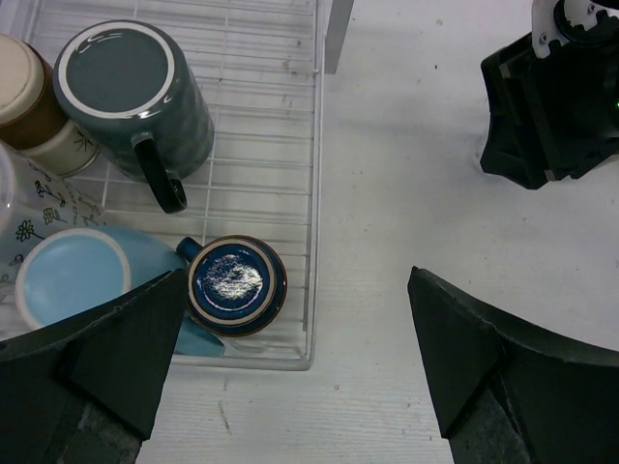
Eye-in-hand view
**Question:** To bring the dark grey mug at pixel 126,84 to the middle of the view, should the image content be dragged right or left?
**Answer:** right

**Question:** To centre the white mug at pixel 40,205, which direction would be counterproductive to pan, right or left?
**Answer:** right

